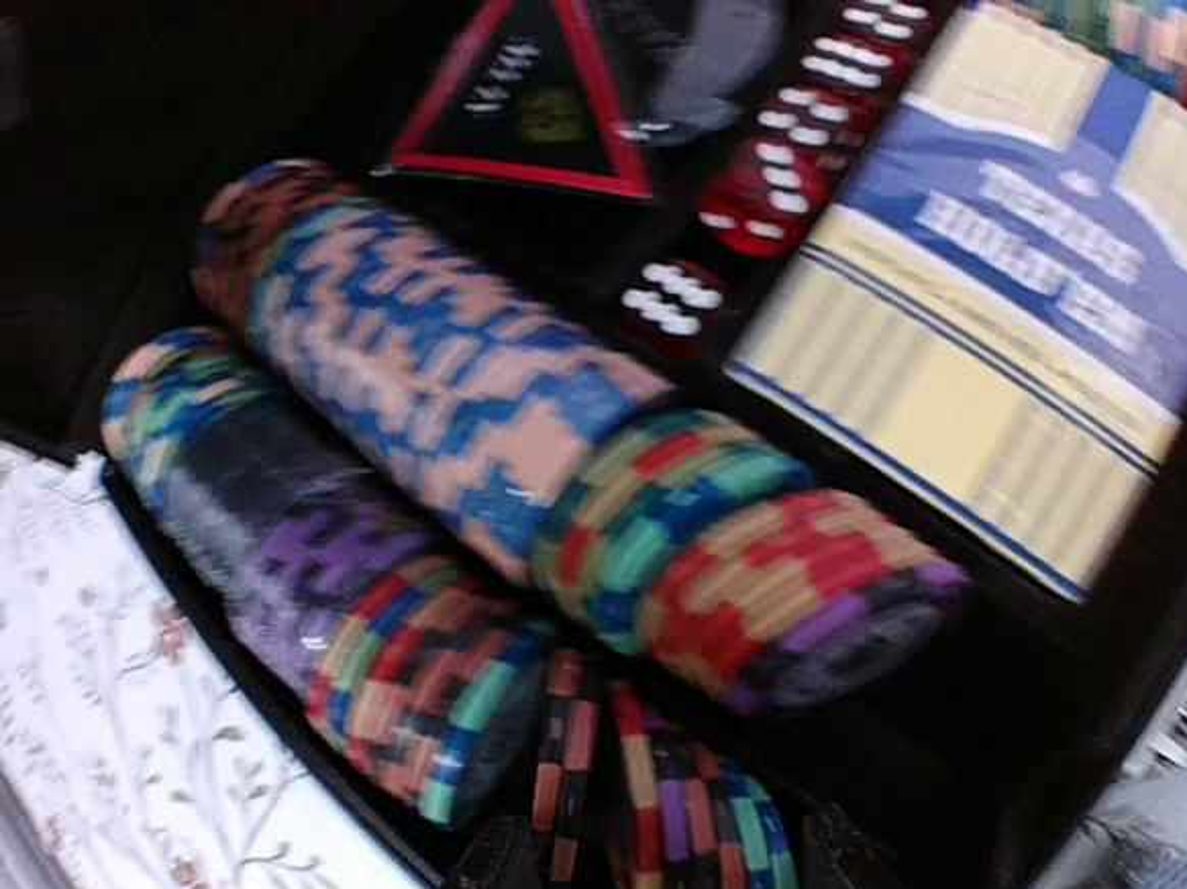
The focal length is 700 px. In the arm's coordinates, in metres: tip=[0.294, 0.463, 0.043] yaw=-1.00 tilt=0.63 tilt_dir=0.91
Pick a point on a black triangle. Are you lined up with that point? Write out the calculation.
Black triangle: pixel (523, 102)
Spot straight below the gripper: (664, 840)
Offset right in the image ≈ -0.027 m
Offset up in the image ≈ 0.135 m
Image right, in the arm's axes = (cos(yaw), sin(yaw)) = (cos(-1.00), sin(-1.00)) = (0.540, -0.841)
Image up, in the arm's axes = (-sin(yaw), cos(yaw)) = (0.841, 0.540)
Move = offset right × image right + offset up × image up = -0.027 × (0.540, -0.841) + 0.135 × (0.841, 0.540) = (0.099, 0.096) m
New position = tip + move = (0.294, 0.463) + (0.099, 0.096) = (0.393, 0.559) m
Distance to move = √(0.099² + 0.096²) = 0.138 m
Lined up (within 0.02 m)? 0.138 ≥ 0.02, so no
